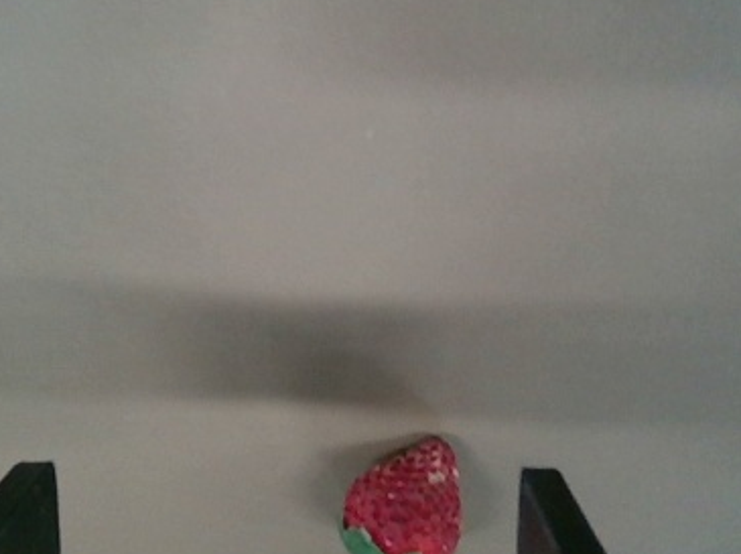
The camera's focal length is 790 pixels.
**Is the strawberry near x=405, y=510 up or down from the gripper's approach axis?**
down

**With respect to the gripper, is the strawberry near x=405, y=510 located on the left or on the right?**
right

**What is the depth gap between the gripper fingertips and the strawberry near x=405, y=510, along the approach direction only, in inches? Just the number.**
1.2

